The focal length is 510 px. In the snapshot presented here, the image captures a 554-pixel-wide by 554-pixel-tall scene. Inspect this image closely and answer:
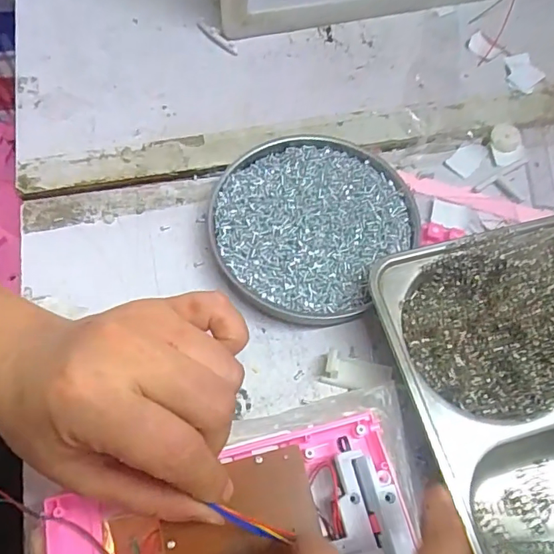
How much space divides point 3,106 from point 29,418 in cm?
120.0

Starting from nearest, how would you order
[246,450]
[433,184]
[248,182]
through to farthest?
[246,450] < [248,182] < [433,184]

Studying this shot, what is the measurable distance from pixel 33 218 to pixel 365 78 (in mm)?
279

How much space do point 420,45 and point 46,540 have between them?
0.441 meters

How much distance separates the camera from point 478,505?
0.279 meters

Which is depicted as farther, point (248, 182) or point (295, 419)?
point (248, 182)

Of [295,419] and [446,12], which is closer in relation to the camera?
[295,419]

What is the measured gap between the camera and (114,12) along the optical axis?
17.18 inches

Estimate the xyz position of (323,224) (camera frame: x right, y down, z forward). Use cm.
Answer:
(3.1, -3.5, 33.8)

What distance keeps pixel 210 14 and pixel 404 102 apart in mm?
180

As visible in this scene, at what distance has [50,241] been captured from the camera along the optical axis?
0.344 meters

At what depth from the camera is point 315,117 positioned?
0.391 metres

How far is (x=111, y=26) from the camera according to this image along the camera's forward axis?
431 millimetres

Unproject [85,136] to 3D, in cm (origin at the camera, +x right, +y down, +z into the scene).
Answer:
(-14.0, -10.3, 37.2)

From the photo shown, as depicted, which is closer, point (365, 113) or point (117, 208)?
point (117, 208)

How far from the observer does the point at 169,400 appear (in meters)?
0.186

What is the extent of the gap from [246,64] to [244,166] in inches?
4.54

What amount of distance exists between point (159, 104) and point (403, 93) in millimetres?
193

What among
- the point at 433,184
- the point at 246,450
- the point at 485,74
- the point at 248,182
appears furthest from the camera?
the point at 485,74

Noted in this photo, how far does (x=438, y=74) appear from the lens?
0.423 meters

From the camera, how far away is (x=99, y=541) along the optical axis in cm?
23.9

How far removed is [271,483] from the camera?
243mm

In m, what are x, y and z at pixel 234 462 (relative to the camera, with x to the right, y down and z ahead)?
(-0.021, 0.091, 0.248)
